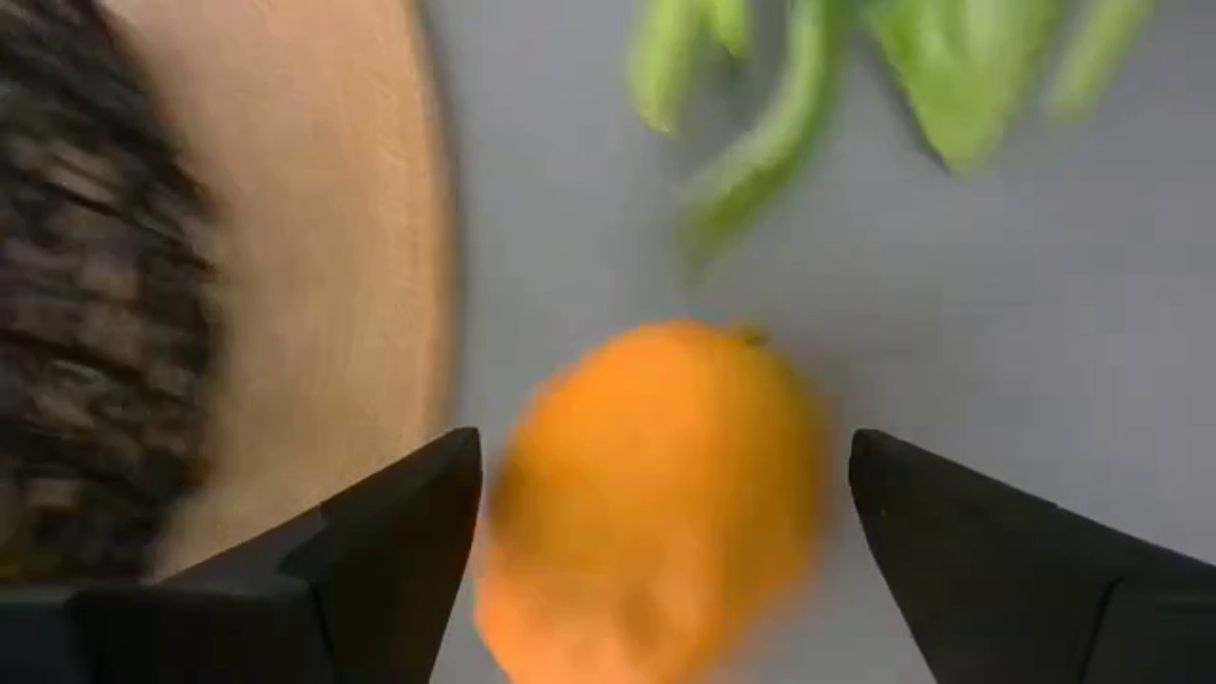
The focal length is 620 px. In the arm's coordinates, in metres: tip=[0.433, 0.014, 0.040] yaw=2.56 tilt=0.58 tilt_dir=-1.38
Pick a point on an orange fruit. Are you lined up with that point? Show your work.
Orange fruit: pixel (646, 504)
Where the gripper would land: (670, 455)
Error right in the image ≈ 0.002 m
Error up in the image ≈ -0.006 m
Image right, in the arm's axes = (cos(yaw), sin(yaw)) = (cos(2.56), sin(2.56)) = (-0.836, 0.549)
Image up, in the arm's axes = (-sin(yaw), cos(yaw)) = (-0.549, -0.836)
Move = error right × image right + error up × image up = 0.002 × (-0.836, 0.549) + (-0.006) × (-0.549, -0.836) = (0.002, 0.006) m
New position = tip + move = (0.433, 0.014) + (0.002, 0.006) = (0.435, 0.020) m
Length of the move = √(0.002² + 0.006²) = 0.006 m
Lined up (within 0.02 m)? 0.006 < 0.02, so yes
